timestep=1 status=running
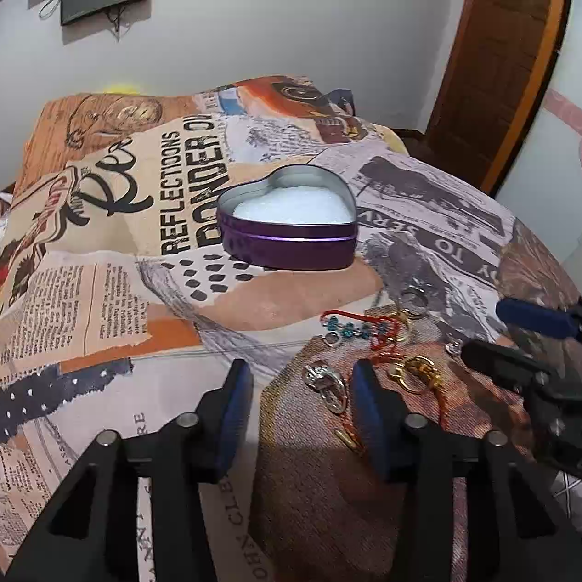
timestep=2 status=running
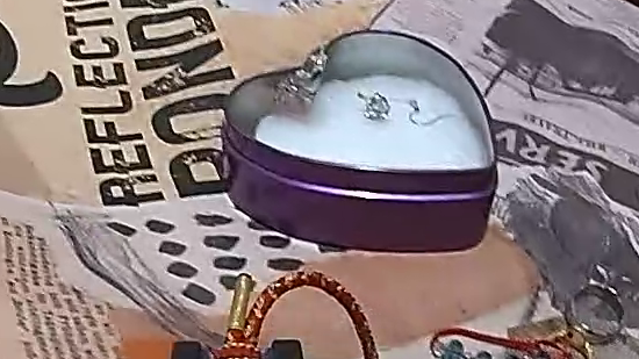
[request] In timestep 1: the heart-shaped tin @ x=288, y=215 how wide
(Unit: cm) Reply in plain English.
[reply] Something like 9.0 cm.
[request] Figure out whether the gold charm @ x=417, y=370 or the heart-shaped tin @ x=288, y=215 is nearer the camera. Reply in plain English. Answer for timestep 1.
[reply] I'd say the gold charm.
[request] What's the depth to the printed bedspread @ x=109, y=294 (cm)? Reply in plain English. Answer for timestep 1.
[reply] Depth: 13.8 cm.
